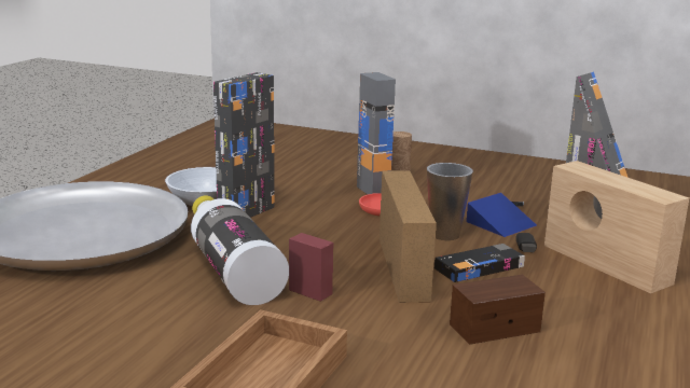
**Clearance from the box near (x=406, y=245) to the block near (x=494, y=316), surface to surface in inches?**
2

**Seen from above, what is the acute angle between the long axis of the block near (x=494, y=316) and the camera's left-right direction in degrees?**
20

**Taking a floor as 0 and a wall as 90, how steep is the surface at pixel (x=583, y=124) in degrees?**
90

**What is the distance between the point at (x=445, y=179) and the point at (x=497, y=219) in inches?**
5

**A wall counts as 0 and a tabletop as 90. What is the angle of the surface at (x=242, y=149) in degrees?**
0

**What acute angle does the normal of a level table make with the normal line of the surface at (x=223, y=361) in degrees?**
88

